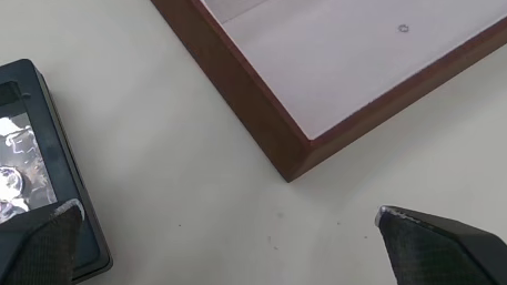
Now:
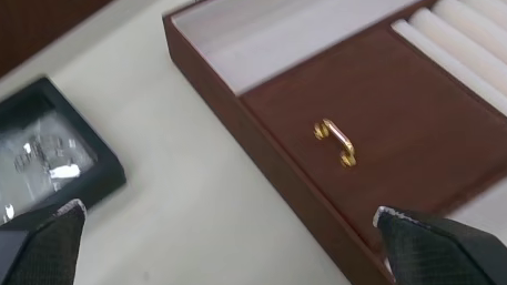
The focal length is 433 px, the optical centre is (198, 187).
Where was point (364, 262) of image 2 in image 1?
[185, 2]
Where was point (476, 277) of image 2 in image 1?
on the gripper
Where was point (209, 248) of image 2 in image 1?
[40, 17]
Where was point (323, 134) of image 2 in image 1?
out of view
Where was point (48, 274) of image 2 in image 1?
on the gripper
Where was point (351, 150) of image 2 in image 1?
out of view
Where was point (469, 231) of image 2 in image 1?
on the gripper
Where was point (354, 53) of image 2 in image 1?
out of view
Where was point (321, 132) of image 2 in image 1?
out of view
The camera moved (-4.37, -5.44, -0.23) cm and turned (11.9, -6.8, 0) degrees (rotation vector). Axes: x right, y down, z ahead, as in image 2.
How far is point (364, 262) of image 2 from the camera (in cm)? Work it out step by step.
In image 1: (185, 2)
Lens distortion: small
With the camera's turn undone = (185, 2) rotated by (-11.9, 6.8, 0) degrees = (236, 101)
Shift in y = 101 − 262 = -161 px
Pixels from centre = 101 − 187 = -86 px
Depth = (focal length × move down − pixels from centre × move ahead) ÷ shift = (433 × (-5.44) − (-86) × (-0.23)) ÷ (-161) = (-2355.52 − 19.78) ÷ (-161) = -2375.3 ÷ (-161) = 14.8 cm
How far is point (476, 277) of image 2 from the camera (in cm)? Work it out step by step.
In image 1: it moves with the camera, so can't triangulate
Estimated depth ≈ 6.8 cm
